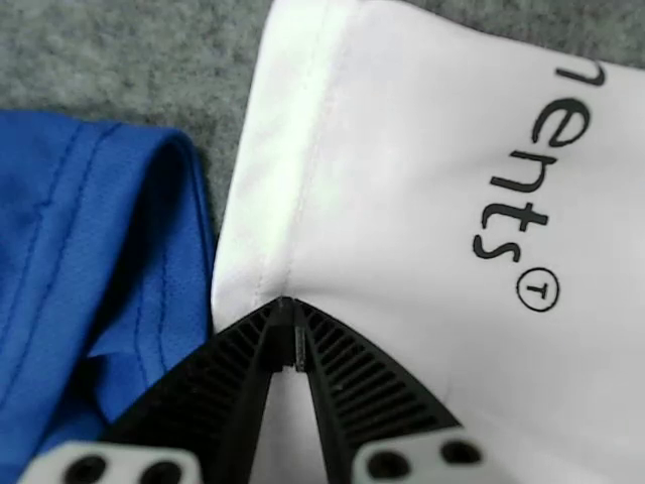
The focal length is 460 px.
Query: the depth at the white hem @ (301, 201)? No need to be exact.
Result: The camera is separated from the white hem @ (301, 201) by 12cm.
Query: Can you tell how far the spot at (435, 92) is from the camera? No need to be exact.
Result: In camera coordinates, the spot at (435, 92) has a depth of 12cm.
Query: Now find how far the blue shirt @ (91, 263) is from the spot at (443, 322). No need to be exact.
Result: A string stretched from the spot at (443, 322) to the blue shirt @ (91, 263) would measure 9cm.
Query: Estimate depth: the blue shirt @ (91, 263). No need to be exact.
Result: The image puts the blue shirt @ (91, 263) at a depth of 10cm.
Query: How far back from the lens is the spot at (422, 281)? No need to be exact.
Result: The spot at (422, 281) appears at a camera distance of 12cm.
Query: What distance is the spot at (95, 384) from the camera at? No need to be exact.
Result: In this image, the depth of the spot at (95, 384) is roughly 12cm.
Query: Checking: how far is the spot at (350, 59) from my camera right now? No need to be exact.
Result: The z-distance from the camera to the spot at (350, 59) is 12cm.
